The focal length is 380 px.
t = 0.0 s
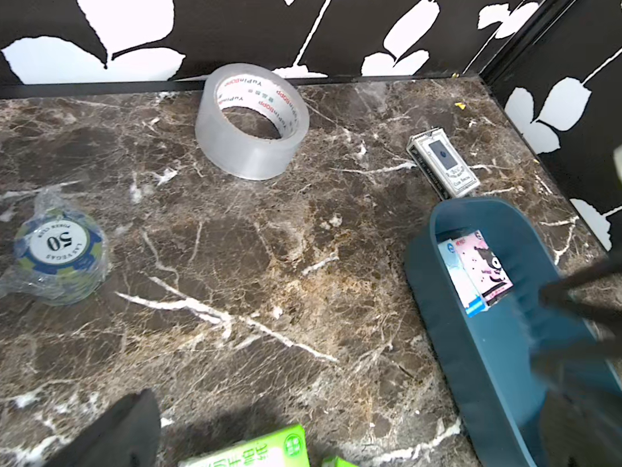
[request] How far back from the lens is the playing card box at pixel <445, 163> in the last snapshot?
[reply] about 475 mm
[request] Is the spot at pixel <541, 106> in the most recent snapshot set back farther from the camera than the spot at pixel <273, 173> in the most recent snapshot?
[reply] yes
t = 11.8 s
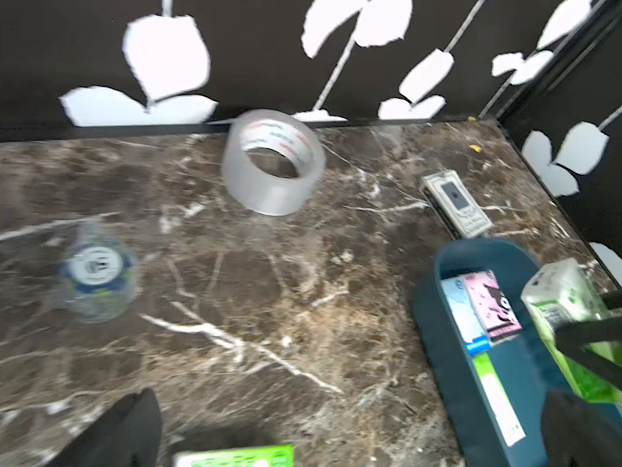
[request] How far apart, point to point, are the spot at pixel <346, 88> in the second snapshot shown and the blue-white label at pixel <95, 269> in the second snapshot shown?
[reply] about 364 mm
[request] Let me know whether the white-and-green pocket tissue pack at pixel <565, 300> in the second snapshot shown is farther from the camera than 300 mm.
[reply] no
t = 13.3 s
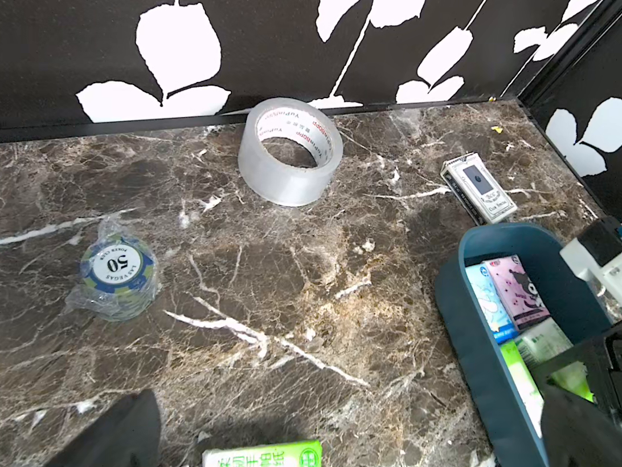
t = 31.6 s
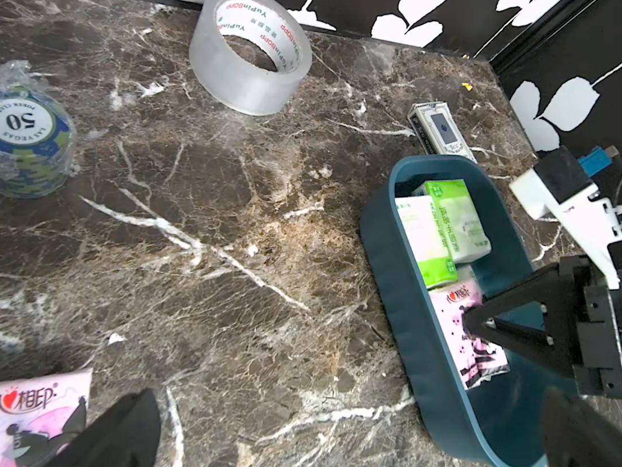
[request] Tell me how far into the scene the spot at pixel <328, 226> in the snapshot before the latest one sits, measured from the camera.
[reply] about 394 mm
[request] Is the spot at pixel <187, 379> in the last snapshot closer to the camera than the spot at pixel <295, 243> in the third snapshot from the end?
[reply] yes
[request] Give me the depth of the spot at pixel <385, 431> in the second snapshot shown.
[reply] about 337 mm
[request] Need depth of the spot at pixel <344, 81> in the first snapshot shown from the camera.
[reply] about 523 mm
